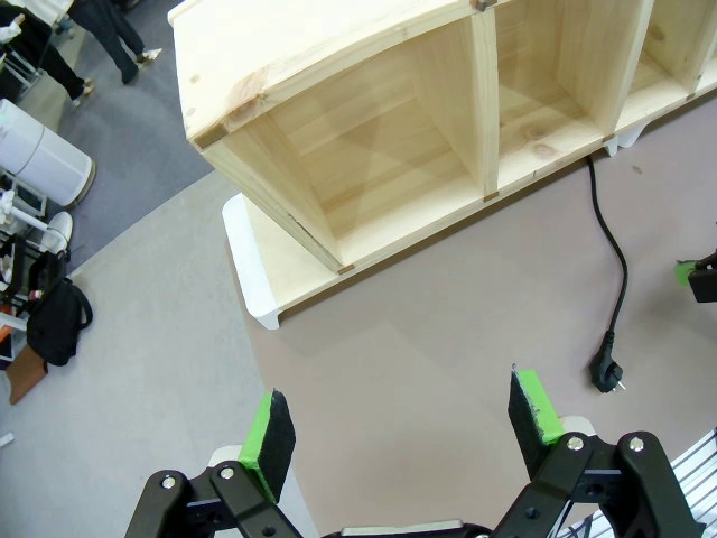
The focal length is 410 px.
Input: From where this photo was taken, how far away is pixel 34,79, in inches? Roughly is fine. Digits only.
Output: 127
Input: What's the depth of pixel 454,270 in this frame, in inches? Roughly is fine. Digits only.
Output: 20
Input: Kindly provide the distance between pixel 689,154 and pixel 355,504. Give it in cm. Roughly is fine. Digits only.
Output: 68
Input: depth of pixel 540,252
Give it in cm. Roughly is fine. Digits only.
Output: 48
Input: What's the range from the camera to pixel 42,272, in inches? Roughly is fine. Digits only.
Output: 73
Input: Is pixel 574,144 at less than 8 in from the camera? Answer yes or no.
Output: No.
